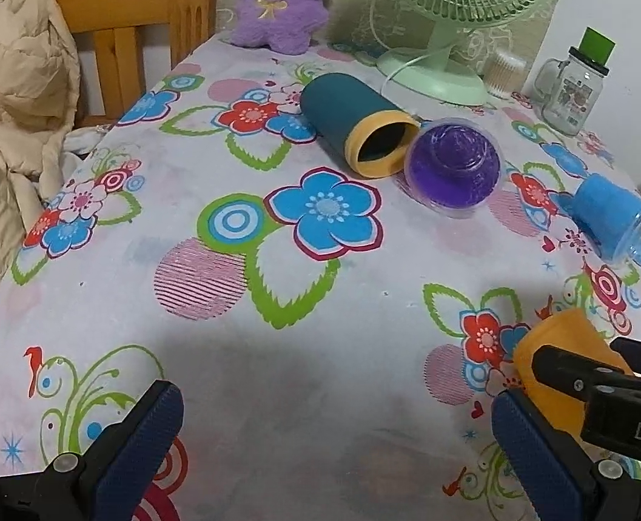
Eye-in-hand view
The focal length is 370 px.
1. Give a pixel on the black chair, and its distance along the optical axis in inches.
No black chair in view, so I can't say.
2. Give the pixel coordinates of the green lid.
[595, 46]
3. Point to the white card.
I don't see any white card in this image.
